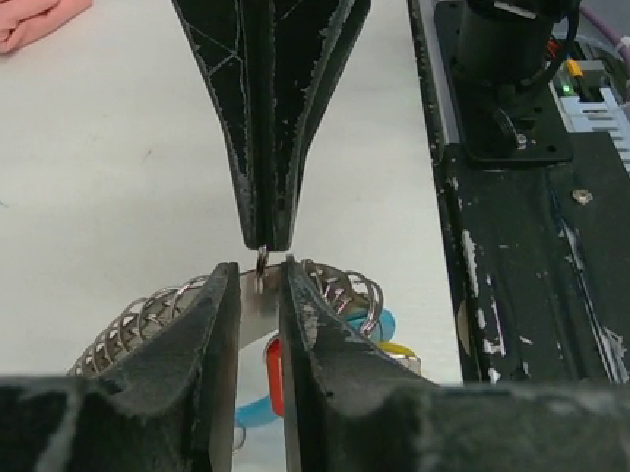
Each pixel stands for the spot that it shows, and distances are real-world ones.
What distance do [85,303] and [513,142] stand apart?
29.9cm

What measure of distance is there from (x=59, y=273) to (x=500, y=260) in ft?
0.899

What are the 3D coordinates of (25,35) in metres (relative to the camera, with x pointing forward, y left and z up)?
(0.501, 0.271, 0.188)

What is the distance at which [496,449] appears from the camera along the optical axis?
0.033 meters

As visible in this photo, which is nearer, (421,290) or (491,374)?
(491,374)

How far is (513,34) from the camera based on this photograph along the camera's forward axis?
389mm

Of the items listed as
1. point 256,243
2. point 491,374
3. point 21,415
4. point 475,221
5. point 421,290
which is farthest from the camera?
point 475,221

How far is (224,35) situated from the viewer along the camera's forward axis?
0.362 feet

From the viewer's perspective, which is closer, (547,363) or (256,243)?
(256,243)

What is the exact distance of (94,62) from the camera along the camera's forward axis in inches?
19.26

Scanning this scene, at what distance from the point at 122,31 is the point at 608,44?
1.394ft

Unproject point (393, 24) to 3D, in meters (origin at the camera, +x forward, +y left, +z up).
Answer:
(0.508, -0.070, 0.190)

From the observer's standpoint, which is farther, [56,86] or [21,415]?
[56,86]

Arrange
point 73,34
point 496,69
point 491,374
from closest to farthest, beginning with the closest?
point 491,374 < point 496,69 < point 73,34

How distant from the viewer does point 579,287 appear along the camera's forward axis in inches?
13.35

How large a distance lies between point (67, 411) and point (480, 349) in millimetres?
311

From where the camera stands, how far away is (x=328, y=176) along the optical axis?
39.9cm

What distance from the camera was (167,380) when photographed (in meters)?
0.075

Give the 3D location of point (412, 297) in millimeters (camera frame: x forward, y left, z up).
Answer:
(340, -56, -35)

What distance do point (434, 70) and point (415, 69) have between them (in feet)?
0.052

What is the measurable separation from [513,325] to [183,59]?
344 mm

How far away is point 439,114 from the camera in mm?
436

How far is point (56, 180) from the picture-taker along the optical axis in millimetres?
403
